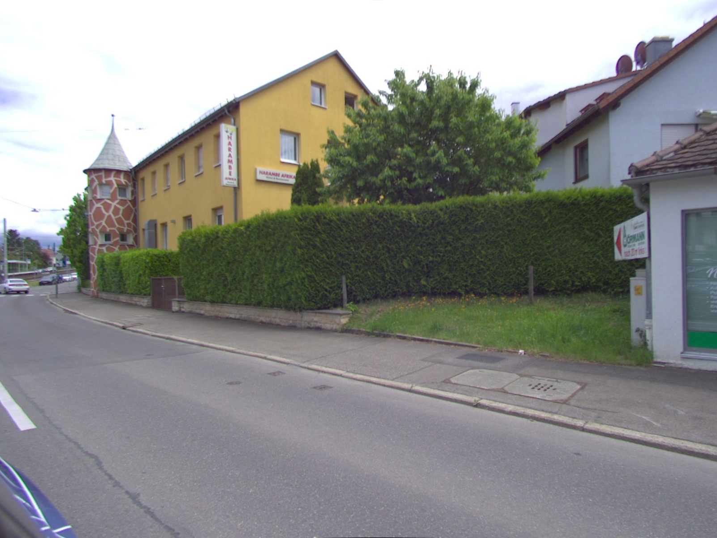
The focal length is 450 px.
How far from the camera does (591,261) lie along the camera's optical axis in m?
10.2

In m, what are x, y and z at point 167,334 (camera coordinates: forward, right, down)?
(12.10, -5.03, 1.68)

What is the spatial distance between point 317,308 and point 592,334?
6135 millimetres

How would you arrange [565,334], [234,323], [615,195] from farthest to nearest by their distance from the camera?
[234,323] > [615,195] > [565,334]

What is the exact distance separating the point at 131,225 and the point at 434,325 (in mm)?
27606

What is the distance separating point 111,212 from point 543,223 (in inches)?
1121

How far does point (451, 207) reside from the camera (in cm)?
1053

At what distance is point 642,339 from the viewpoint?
672 centimetres

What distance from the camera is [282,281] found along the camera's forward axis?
1142 cm

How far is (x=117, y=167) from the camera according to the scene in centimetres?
3033

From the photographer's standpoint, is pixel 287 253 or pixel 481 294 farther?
pixel 287 253

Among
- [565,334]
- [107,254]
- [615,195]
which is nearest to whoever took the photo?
[565,334]

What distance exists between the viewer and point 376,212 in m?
10.7

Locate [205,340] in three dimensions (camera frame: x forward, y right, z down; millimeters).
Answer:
(10584, -3558, 1606)

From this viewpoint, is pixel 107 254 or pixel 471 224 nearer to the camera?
pixel 471 224

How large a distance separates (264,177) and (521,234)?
12557mm

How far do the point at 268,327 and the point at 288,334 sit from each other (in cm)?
163

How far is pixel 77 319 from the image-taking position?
60.4 ft

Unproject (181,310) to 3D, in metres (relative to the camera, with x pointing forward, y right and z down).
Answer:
(17.12, -6.61, 1.50)

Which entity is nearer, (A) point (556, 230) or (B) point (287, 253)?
(A) point (556, 230)

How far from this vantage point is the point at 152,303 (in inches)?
816

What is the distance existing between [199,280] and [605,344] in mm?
12814

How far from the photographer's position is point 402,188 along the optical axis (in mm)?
11641
